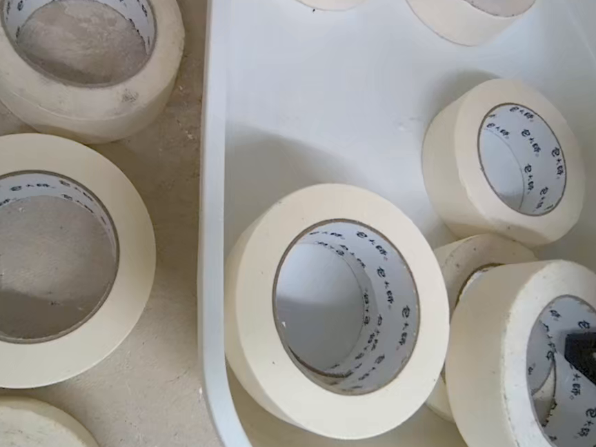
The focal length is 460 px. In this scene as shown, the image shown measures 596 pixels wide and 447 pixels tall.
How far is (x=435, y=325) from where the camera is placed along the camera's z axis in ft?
0.807

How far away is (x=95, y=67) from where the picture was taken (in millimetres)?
281

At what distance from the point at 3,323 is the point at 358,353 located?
7.99 inches

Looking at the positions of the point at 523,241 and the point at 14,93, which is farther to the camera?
the point at 523,241

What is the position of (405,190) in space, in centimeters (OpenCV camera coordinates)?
(7.6, -2.2, 35.0)

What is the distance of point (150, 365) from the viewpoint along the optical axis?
0.841ft

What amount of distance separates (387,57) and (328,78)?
5.8cm

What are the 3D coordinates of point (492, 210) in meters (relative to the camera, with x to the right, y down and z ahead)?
(0.130, -0.008, 0.329)

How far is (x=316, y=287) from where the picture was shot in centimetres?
30.4

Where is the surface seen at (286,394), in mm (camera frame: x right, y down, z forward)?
(-6, 72, 206)

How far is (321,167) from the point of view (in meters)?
0.326

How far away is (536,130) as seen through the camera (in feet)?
1.236

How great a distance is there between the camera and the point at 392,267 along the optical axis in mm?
256

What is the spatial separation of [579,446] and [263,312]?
0.196 m

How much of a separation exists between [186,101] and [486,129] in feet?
0.797

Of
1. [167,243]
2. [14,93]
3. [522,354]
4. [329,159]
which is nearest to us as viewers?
[14,93]

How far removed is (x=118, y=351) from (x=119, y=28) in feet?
0.628

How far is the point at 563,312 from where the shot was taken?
0.293 metres

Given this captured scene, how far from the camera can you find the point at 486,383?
0.249 meters

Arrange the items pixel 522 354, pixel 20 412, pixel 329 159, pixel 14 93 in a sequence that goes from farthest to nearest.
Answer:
pixel 329 159 > pixel 522 354 > pixel 14 93 > pixel 20 412

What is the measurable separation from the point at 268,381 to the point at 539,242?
0.231m

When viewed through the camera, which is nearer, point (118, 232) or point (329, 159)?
point (118, 232)

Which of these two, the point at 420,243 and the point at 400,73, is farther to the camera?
the point at 400,73
